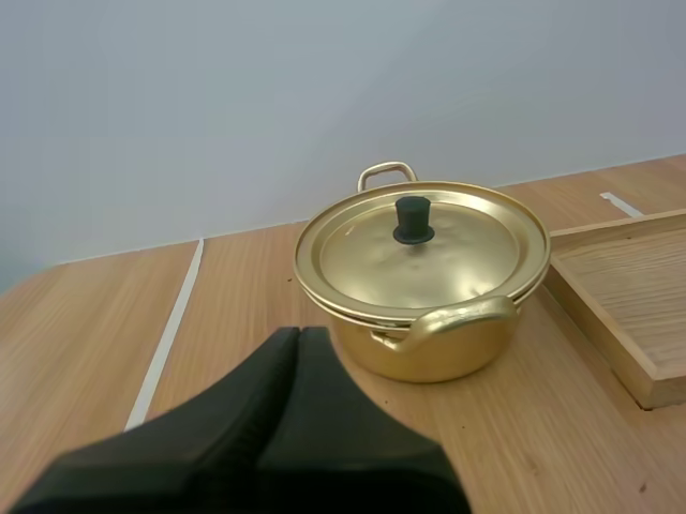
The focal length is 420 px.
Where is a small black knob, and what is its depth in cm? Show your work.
Position in the image: (413, 230)
Edges: (414, 196), (414, 244)
Size in the image = 244 − 196 = 48 px
True size ≈ 3.2 cm
Depth = focal length × true size ÷ size in the image = 420 × 3.2 ÷ 48 = 28.0 cm
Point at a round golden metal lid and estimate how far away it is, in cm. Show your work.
Position in the image: (487, 248)
Edges: (298, 276), (540, 222)
Size in the image = √((540 − 298)² + (276 − 222)²) = 248 px
True size ≈ 16.7 cm
Depth = focal length × true size ÷ size in the image = 420 × 16.7 ÷ 248 = 28.3 cm
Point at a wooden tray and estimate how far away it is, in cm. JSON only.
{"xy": [615, 277], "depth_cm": 32.0}
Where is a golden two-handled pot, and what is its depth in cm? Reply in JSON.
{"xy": [422, 270], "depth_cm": 25.4}
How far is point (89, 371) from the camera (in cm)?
33.2
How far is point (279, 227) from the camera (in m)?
0.50
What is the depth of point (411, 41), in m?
0.41
